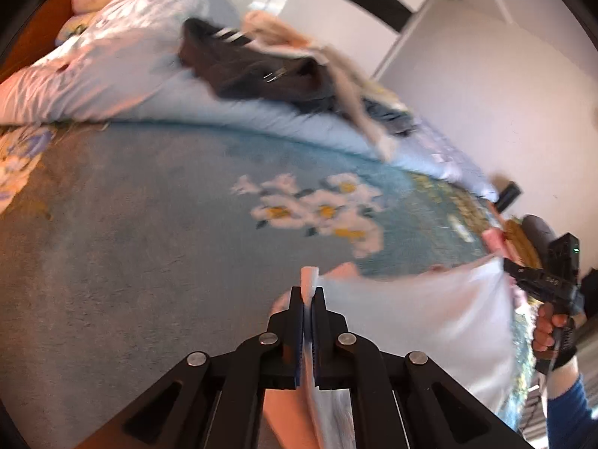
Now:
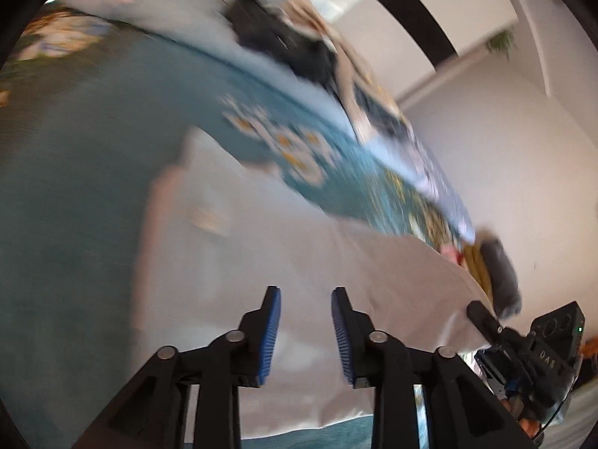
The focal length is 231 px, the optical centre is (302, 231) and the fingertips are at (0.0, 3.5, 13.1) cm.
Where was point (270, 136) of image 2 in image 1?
[311, 213]
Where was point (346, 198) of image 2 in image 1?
[405, 244]
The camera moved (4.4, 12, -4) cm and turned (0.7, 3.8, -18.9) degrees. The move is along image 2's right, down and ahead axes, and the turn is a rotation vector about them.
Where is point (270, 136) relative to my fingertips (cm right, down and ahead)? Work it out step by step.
Same point in image 1: (311, 213)
Lens distortion: too large to triangulate
Depth ≈ 30.9 cm
Right of the camera ≈ -4.6 cm
Down from the camera ≈ -13.6 cm
Offset = (right, down, depth) - fingertips = (-4.6, -13.6, 30.9) - (0.0, 3.5, 13.1) = (-4.6, -17.1, 17.8) cm
Between the fingers? no
